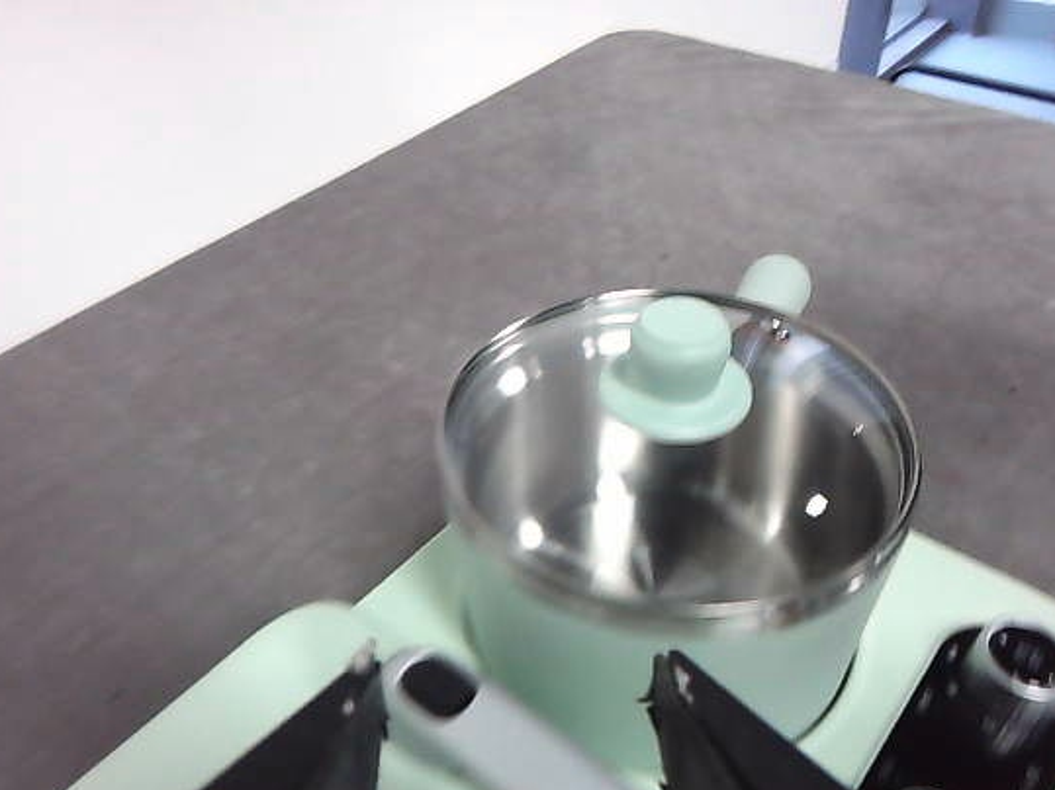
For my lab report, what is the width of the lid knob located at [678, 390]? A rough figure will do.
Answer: 43 mm or so.
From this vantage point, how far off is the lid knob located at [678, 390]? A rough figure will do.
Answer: I'd say 274 mm.
